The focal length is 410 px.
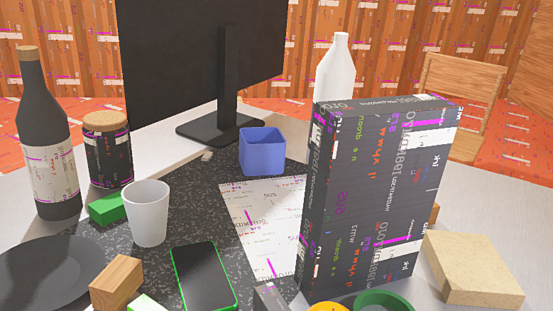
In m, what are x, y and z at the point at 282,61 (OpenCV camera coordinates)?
(0.019, -0.302, 1.311)

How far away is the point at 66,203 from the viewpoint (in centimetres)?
72.9

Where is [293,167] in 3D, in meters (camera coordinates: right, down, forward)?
(0.041, 0.028, 0.975)

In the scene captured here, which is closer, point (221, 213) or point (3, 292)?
point (3, 292)

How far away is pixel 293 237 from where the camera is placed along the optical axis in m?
0.74

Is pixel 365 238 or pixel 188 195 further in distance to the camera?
pixel 188 195

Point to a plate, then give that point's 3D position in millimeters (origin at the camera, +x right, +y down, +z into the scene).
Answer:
[39,275], at (-355, 181, 609)

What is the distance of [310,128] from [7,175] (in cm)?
66.3

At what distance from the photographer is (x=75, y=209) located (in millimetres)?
749

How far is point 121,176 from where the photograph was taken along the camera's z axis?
0.83 meters

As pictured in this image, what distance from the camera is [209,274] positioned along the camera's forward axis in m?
0.63

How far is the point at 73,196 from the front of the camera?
0.74 meters

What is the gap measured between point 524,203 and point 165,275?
30.80 inches

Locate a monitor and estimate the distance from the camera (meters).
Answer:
[199, 50], 0.966 meters

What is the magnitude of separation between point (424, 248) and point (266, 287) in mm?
345

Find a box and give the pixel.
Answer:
(471, 270)

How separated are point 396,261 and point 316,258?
0.508 ft

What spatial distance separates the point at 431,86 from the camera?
234.8 cm

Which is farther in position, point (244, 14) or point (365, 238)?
point (244, 14)

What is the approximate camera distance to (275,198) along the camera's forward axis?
849 mm
